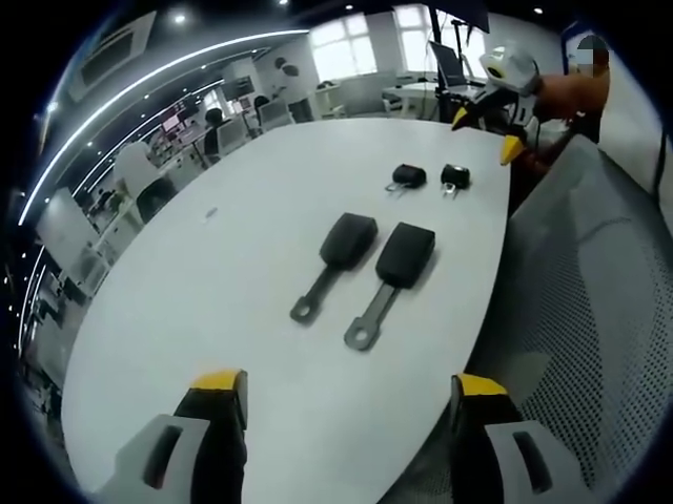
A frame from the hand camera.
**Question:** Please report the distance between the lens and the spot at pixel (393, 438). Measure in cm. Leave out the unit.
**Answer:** 14.9

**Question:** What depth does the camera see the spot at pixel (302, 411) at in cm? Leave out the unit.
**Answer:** 17.8

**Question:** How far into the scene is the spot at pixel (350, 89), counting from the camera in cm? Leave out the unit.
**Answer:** 210.2

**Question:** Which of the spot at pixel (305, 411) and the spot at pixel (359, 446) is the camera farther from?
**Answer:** spot at pixel (305, 411)

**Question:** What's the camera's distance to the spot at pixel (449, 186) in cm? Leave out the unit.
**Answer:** 34.9

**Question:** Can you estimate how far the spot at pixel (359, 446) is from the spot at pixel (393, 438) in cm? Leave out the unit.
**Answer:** 3.1

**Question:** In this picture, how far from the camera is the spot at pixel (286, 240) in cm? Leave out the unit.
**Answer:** 33.4

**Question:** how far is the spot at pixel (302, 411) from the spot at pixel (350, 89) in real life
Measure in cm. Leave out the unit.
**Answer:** 301.9

